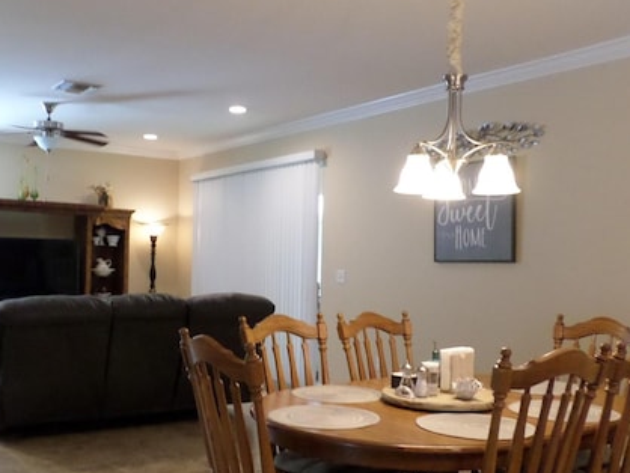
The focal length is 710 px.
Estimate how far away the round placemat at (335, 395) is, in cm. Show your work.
Edge pixels: (292, 394), (380, 394)
Real span ≈ 33.5 cm
Span in pixels = 380 - 292 = 88 px
Depth = focal length · real span / span in pixels = 710 · 33.5 / 88 = 270.3 cm
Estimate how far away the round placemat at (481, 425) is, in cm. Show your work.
Edge pixels: (417, 425), (534, 428)
Real span ≈ 36.4 cm
Span in pixels = √((534 - 417)² + (428 - 425)²) = 117 px
Depth = focal length · real span / span in pixels = 710 · 36.4 / 117 = 220.9 cm
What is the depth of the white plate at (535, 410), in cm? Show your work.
Edge pixels: (507, 406), (620, 417)
Real span ≈ 38.5 cm
Span in pixels = √((620 - 507)² + (417 - 406)²) = 114 px
Depth = focal length · real span / span in pixels = 710 · 38.5 / 114 = 239.8 cm
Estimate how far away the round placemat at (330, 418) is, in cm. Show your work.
Edge pixels: (267, 417), (379, 417)
Real span ≈ 36.1 cm
Span in pixels = 379 - 267 = 112 px
Depth = focal length · real span / span in pixels = 710 · 36.1 / 112 = 228.8 cm
